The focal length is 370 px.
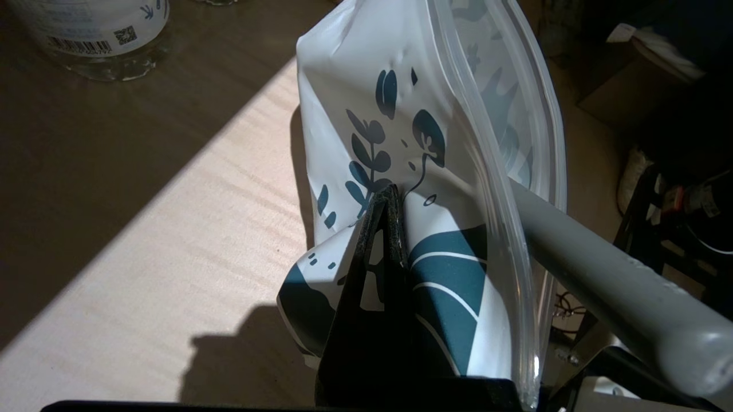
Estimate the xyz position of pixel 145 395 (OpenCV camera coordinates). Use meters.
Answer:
(-0.101, 0.084, 0.169)

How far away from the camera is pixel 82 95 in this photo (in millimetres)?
210

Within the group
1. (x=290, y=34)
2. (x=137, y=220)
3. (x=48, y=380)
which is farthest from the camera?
(x=290, y=34)

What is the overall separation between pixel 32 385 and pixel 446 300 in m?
0.19

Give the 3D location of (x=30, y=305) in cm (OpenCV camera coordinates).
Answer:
(-15.5, 4.4, 17.1)

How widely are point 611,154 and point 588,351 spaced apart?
1178 millimetres

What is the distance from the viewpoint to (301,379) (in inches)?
7.35

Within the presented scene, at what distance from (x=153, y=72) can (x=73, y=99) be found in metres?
0.04

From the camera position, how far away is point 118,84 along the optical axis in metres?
0.22

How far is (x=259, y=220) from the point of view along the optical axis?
209mm

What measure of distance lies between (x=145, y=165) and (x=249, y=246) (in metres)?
0.07

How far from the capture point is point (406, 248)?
10.2 cm

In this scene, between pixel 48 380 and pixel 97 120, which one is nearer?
pixel 48 380

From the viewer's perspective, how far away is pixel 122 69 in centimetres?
20.7

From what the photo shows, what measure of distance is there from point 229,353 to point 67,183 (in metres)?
0.12

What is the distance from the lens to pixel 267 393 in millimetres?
181

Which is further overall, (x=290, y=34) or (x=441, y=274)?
(x=290, y=34)

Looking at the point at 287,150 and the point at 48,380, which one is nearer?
the point at 48,380

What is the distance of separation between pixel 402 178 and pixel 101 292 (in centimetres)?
15.8

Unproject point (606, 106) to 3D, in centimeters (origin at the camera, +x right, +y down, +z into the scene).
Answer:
(80.2, -35.0, 124.1)

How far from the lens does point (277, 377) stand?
0.18 m

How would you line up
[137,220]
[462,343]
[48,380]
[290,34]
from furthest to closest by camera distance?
[290,34], [137,220], [48,380], [462,343]

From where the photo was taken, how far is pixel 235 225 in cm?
20.5
